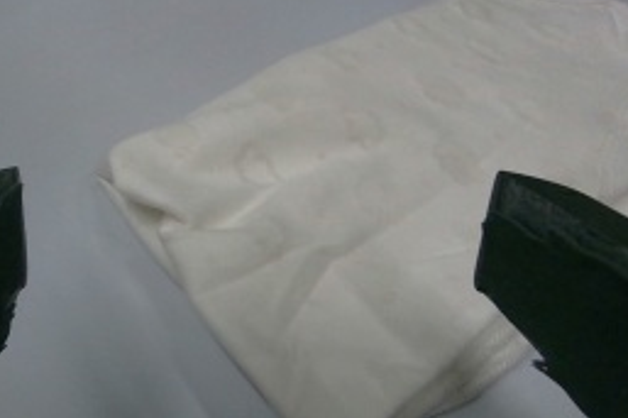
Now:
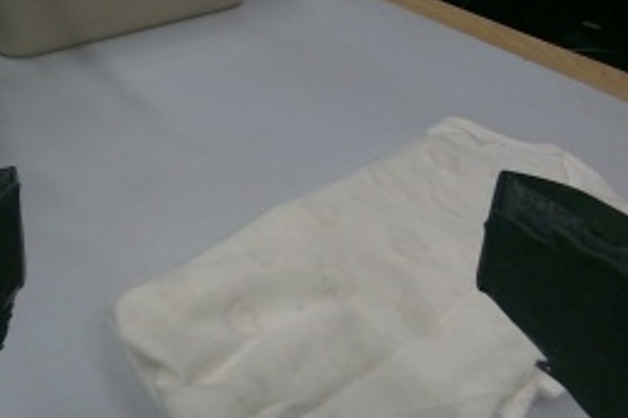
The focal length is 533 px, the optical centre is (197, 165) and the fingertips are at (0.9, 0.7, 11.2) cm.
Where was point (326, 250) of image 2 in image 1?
[349, 96]
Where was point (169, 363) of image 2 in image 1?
[175, 208]
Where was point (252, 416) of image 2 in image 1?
[275, 260]
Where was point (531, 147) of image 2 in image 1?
out of view
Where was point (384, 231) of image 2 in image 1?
[414, 76]
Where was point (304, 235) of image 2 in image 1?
[324, 81]
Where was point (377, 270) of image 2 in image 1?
[408, 115]
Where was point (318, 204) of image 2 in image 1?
[339, 51]
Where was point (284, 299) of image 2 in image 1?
[304, 146]
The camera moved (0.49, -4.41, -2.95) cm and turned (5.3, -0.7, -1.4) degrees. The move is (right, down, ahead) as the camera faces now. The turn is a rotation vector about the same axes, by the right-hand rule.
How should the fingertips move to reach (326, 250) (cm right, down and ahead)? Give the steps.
In image 1: (349, 96)
Lens distortion: small
Corrected for the turn = (349, 96) rotated by (-5.3, 0.7, 1.4) degrees = (356, 149)
Disparity in y = 149 - 250 = -101 px
Pixels from centre = 149 - 165 = -16 px
Depth = (focal length * move down - pixels from centre * move ahead) / disparity = (533 * (-4.41) - (-16) * (-2.95)) / (-101) = (-2350.53 - 47.2) / (-101) = -2397.73 / (-101) = 23.7 cm
Right of the camera = (x - centre x) * depth / focal length = (326 - 197) * 23.7 / 533 = 5.7 cm
Down from the camera = (y - centre y) * depth / focal length = (250 - 165) * 23.7 / 533 = 3.8 cm
From the fingertips = (right, down, depth) - fingertips = (5.7, 3.8, 23.7) - (0.9, 0.7, 11.2) = (4.8, 3.1, 12.5) cm
Between the fingers? no
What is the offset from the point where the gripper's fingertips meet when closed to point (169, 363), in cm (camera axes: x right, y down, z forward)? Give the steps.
In image 1: (175, 208)
Lens distortion: small
Corrected for the turn = (175, 208) rotated by (-5.3, 0.7, 1.4) degrees = (180, 258)
Disparity in y = 258 - 363 = -105 px
Pixels from centre = 258 - 165 = 93 px
Depth = (focal length * move down - pixels from centre * move ahead) / disparity = (533 * (-4.41) - 93 * (-2.95)) / (-105) = (-2350.53 - (-274.35)) / (-105) = -2076.18 / (-105) = 19.8 cm
Right of the camera = (x - centre x) * depth / focal length = (169 - 197) * 19.8 / 533 = -1.0 cm
Down from the camera = (y - centre y) * depth / focal length = (363 - 165) * 19.8 / 533 = 7.4 cm
From the fingertips = (right, down, depth) - fingertips = (-1.0, 7.4, 19.8) - (0.9, 0.7, 11.2) = (-1.9, 6.7, 8.6) cm
Between the fingers? no
